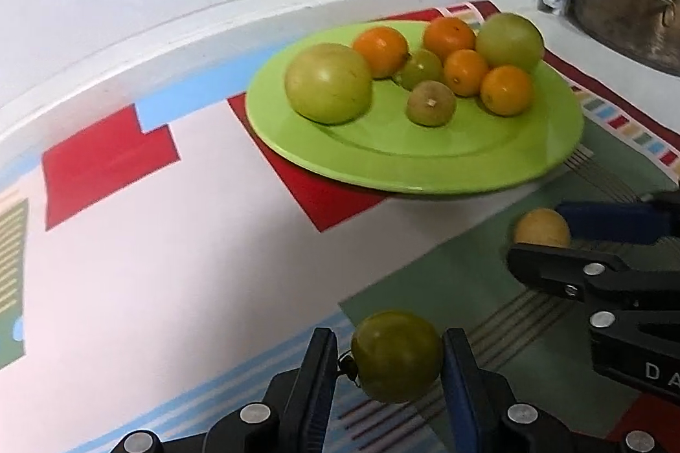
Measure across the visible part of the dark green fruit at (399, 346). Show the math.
Actual size ≈ 2.7 cm
Edge pixels: (377, 400), (413, 313)
Apparent size = √((413 - 377)² + (400 - 313)²) = 94 px
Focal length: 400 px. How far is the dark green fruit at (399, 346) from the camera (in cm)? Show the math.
Distance = focal length · actual size / apparent size = 400 · 2.7 / 94 = 11.5 cm
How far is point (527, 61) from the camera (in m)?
0.243
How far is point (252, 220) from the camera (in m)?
0.189
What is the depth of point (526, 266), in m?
0.157
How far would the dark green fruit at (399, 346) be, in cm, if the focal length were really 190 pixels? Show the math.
Distance = focal length · actual size / apparent size = 190 · 2.7 / 94 = 5.5 cm
